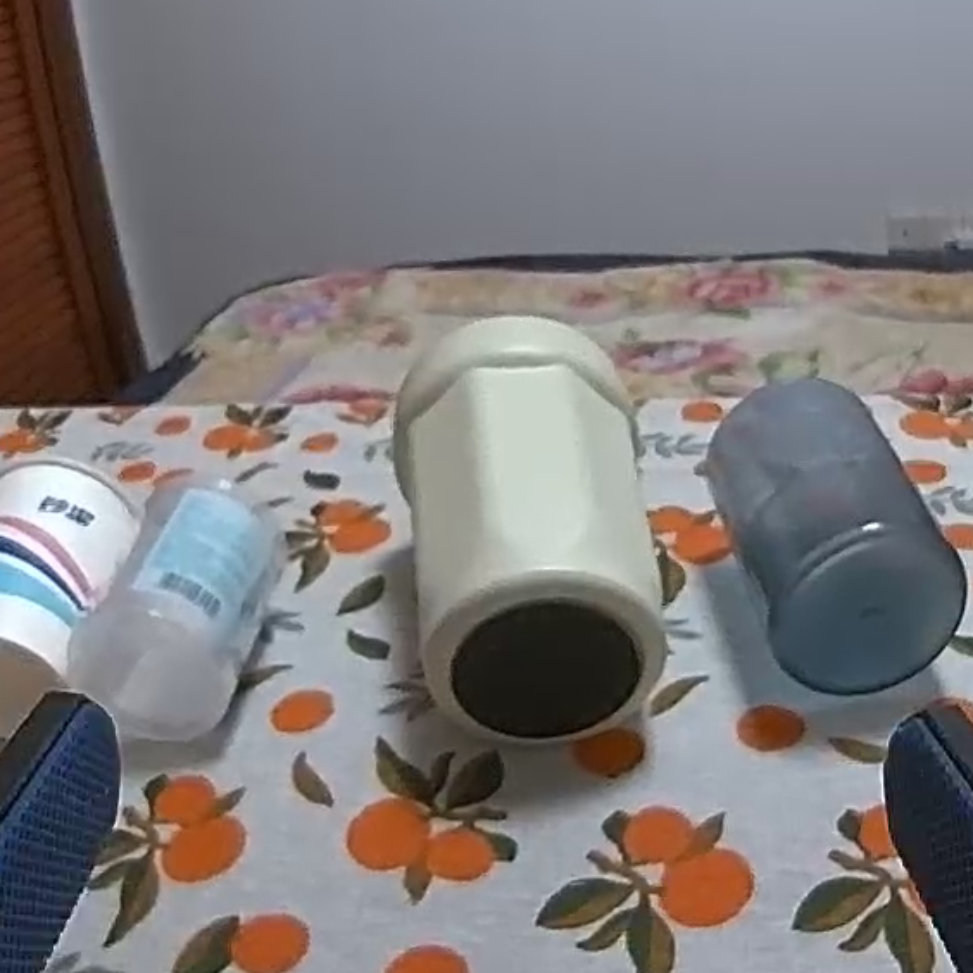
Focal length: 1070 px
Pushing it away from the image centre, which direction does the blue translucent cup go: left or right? right
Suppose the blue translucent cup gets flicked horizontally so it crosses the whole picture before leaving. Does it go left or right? left
